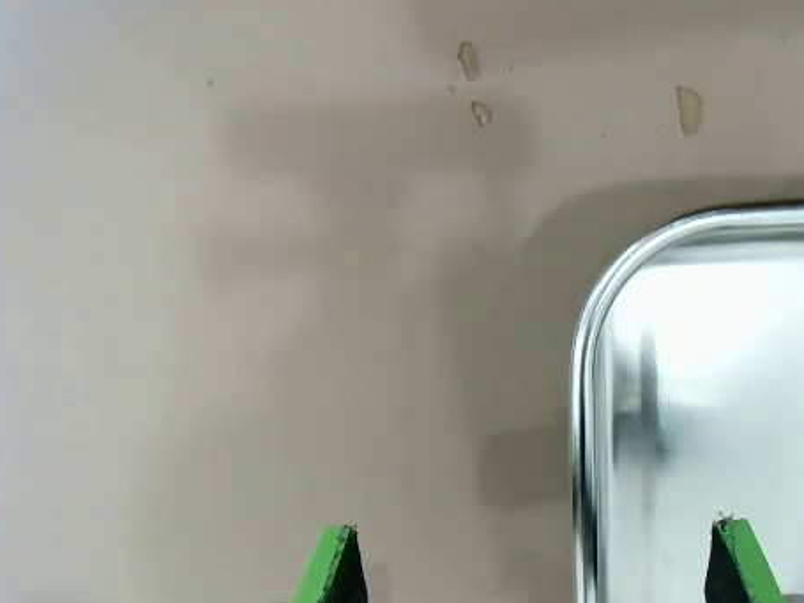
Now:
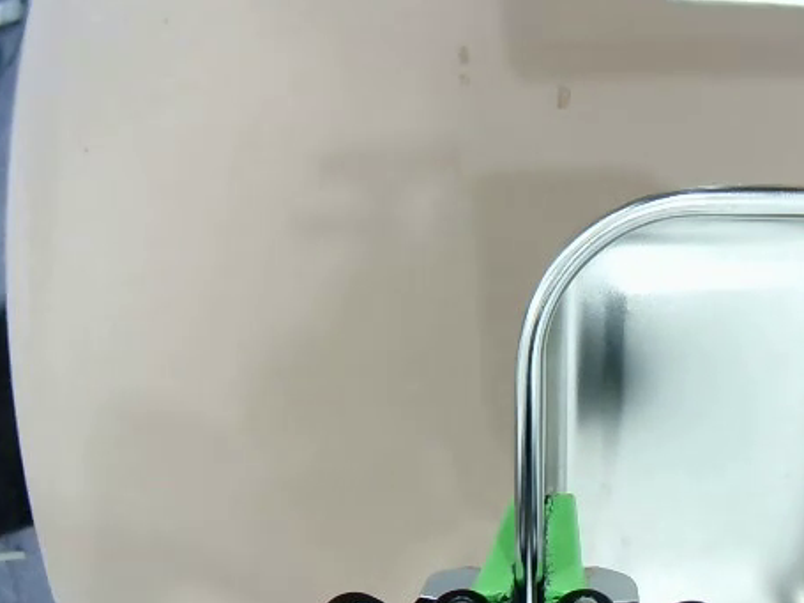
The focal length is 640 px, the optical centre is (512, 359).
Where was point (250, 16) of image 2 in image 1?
[51, 89]
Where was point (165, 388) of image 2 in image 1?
out of view
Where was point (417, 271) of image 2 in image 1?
[475, 505]
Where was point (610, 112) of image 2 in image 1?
[785, 129]
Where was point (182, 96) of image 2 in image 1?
out of view
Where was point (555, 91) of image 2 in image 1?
[675, 102]
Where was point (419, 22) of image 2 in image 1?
[360, 10]
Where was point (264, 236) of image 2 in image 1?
[185, 484]
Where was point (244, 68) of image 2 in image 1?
[63, 187]
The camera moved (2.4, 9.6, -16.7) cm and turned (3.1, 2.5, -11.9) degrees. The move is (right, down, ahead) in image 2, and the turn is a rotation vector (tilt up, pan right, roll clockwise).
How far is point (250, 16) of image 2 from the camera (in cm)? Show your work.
In image 1: (51, 89)
Lens distortion: too large to triangulate
Estimated depth ≈ 31.4 cm
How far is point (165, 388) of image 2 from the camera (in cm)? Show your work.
In image 1: out of view, so can't triangulate
Estimated depth ≈ 36.0 cm
